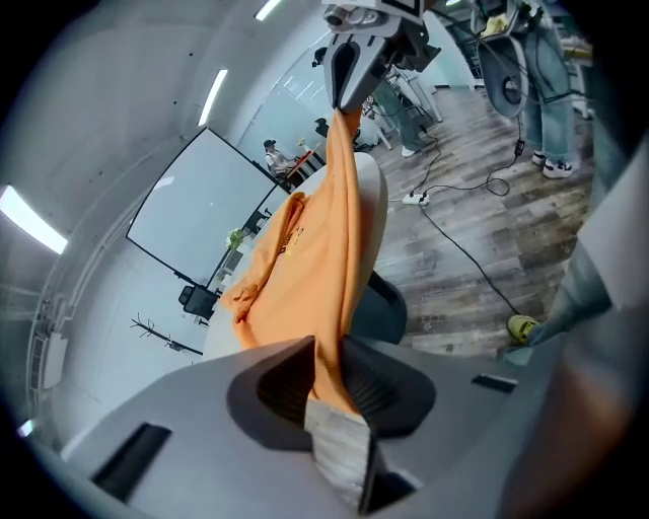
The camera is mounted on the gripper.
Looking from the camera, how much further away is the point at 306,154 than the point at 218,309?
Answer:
Approx. 195 cm.
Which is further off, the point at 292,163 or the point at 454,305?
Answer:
The point at 292,163.
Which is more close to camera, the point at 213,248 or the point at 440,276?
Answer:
The point at 440,276.
